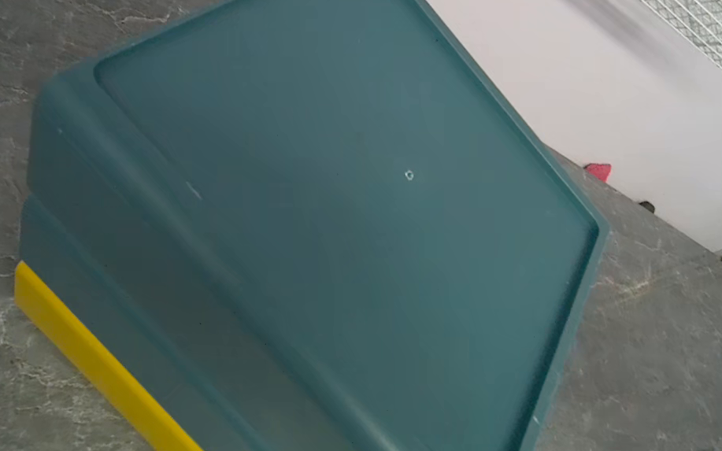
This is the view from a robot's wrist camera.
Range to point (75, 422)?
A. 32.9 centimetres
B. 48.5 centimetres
A. 32.9 centimetres
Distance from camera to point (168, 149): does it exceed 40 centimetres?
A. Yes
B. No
B. No
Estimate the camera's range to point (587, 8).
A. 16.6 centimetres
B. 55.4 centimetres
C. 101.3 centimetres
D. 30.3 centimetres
B. 55.4 centimetres
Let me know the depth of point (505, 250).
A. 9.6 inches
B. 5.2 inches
A. 9.6 inches
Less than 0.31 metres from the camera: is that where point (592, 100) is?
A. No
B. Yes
A. No
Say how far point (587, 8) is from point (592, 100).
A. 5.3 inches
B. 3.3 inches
A. 5.3 inches
